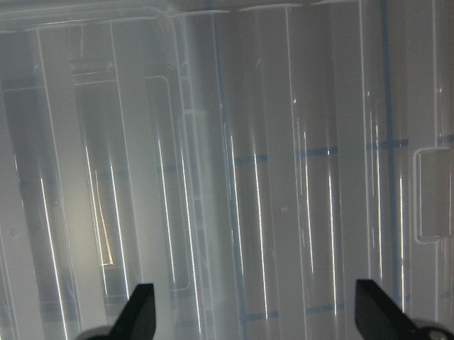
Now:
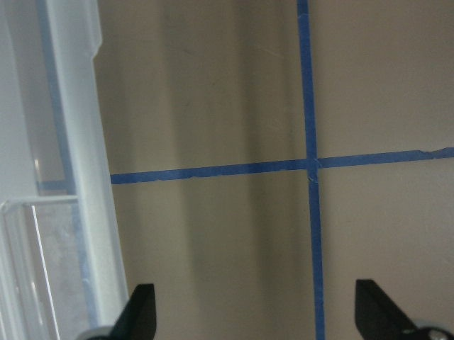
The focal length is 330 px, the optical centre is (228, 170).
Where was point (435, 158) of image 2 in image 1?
out of view
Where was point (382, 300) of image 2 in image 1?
on the gripper
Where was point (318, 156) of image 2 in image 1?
[393, 140]
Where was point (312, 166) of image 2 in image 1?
[389, 146]
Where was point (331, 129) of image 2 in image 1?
[402, 121]
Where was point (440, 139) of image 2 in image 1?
out of view
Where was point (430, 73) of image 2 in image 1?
out of view
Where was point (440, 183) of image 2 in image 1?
out of view
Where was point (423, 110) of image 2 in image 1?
out of view
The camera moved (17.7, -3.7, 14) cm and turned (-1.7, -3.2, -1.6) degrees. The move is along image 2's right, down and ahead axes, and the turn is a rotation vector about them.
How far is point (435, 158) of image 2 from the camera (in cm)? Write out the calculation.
Same point in image 1: out of view, so can't triangulate
Estimated depth ≈ 31.3 cm
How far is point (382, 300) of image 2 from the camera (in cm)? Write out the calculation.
Same point in image 1: it moves with the camera, so can't triangulate
Estimated depth ≈ 12.3 cm
